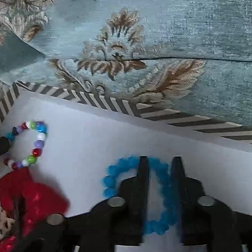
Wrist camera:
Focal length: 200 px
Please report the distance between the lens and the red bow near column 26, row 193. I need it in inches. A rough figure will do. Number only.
6
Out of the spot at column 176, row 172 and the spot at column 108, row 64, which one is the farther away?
spot at column 108, row 64
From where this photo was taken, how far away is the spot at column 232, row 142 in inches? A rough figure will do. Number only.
5
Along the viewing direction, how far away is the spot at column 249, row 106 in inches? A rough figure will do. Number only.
5
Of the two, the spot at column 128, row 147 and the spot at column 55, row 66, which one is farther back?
spot at column 55, row 66
